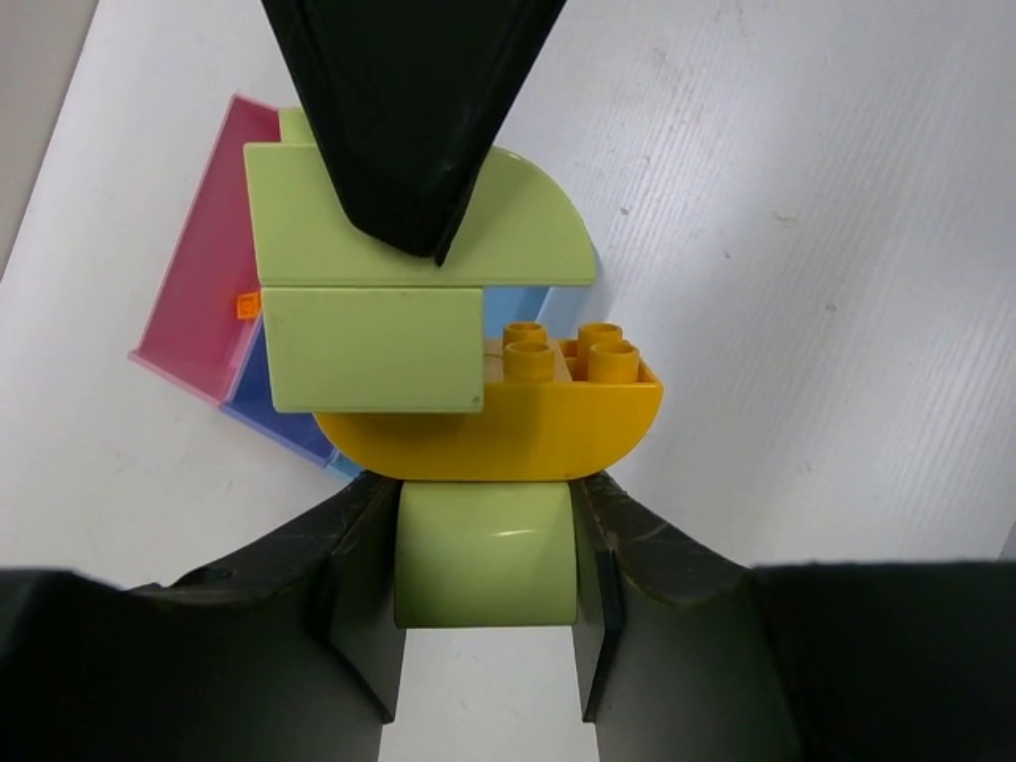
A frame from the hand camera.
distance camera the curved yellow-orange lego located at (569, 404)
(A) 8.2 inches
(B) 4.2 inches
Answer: B
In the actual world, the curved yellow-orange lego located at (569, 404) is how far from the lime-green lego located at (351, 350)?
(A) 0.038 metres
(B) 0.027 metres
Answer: A
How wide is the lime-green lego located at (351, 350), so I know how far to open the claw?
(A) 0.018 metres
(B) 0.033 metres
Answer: A
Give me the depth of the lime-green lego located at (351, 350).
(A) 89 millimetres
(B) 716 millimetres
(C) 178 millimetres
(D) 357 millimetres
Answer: A
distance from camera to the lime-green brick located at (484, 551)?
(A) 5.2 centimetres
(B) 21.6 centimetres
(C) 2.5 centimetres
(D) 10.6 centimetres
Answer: D
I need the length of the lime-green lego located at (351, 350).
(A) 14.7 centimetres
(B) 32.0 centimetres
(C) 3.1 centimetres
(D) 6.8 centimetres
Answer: C
